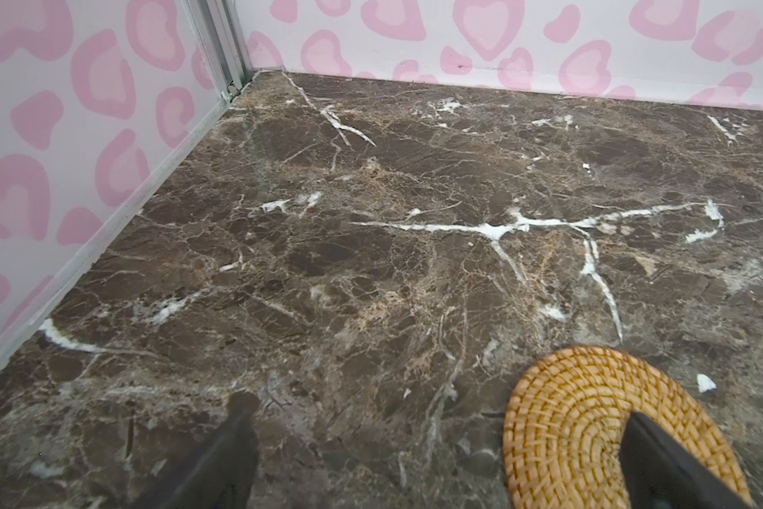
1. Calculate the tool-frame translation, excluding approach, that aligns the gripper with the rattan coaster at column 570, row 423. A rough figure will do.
The in-plane displacement from the gripper axis to the rattan coaster at column 570, row 423 amounts to 7 centimetres right and 8 centimetres down.
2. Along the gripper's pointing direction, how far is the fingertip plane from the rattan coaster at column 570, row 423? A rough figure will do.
6 centimetres along the approach axis.
